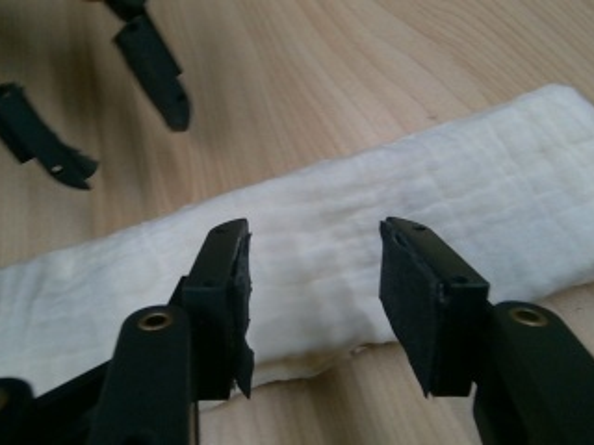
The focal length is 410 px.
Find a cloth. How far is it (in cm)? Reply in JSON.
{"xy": [520, 180], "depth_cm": 15.6}
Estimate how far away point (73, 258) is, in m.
0.16
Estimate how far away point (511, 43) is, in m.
0.19
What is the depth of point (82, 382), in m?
0.06
